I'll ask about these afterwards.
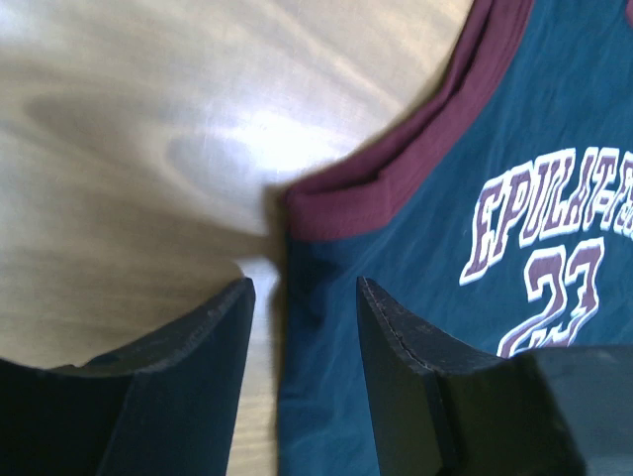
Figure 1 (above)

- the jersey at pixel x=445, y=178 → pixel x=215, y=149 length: 0.108 meters
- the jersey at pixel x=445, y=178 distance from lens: 0.182 meters
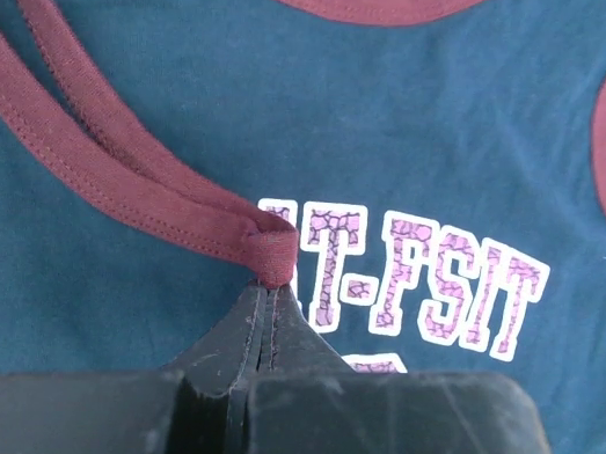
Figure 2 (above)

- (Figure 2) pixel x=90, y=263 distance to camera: 0.165 meters
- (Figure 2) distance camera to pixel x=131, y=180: 0.160 meters
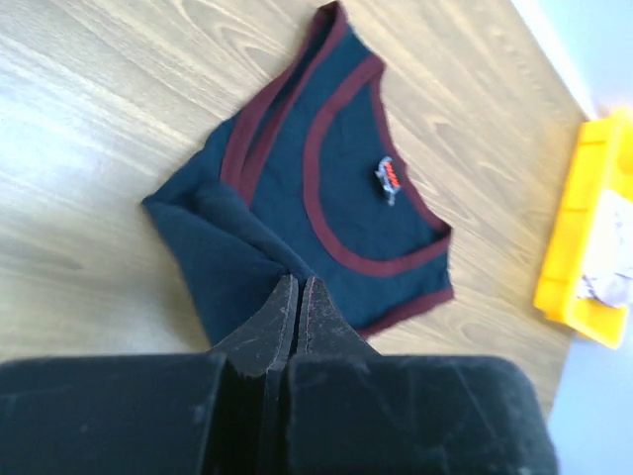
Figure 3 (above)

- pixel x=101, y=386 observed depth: 0.033 meters
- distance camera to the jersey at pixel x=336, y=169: 0.378 meters
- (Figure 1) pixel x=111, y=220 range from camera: 0.119 meters
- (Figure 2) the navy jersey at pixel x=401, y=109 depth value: 0.193 meters
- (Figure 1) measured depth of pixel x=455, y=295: 0.205 meters
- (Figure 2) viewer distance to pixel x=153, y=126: 0.163 meters
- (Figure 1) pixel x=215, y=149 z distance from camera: 0.129 meters
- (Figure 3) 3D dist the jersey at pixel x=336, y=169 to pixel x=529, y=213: 0.380 meters
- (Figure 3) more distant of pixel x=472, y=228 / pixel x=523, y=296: pixel x=523, y=296
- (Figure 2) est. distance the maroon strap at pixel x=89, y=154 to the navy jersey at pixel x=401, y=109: 0.124 meters
